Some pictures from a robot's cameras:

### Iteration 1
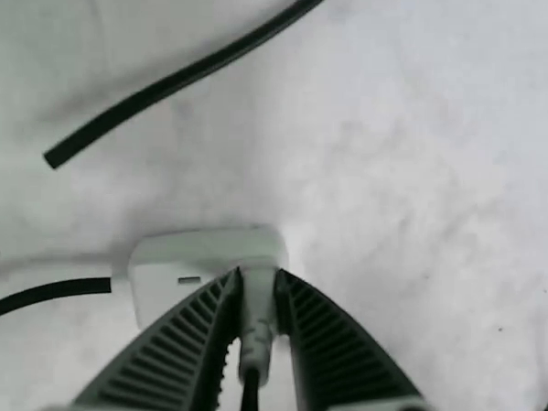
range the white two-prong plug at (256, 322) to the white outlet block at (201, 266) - 34mm
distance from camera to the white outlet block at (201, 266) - 141mm
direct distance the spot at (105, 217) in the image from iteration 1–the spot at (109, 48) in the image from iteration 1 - 58mm
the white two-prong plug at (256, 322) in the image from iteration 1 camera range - 116mm

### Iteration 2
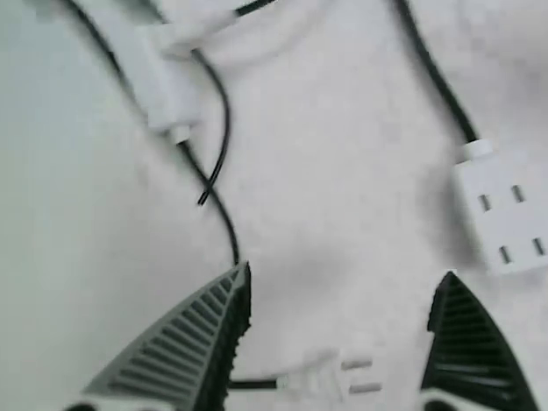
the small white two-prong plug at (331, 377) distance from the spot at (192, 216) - 108mm
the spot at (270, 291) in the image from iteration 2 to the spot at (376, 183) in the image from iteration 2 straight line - 74mm
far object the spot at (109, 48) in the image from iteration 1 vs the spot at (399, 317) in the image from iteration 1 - the spot at (399, 317) in the image from iteration 1
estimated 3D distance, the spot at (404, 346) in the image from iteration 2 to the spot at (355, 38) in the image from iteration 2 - 143mm
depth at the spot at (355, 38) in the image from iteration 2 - 179mm
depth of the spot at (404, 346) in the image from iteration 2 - 188mm
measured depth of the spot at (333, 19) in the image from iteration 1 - 124mm
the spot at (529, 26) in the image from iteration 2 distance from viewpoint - 160mm
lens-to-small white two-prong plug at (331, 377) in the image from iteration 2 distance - 203mm
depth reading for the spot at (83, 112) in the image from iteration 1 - 131mm
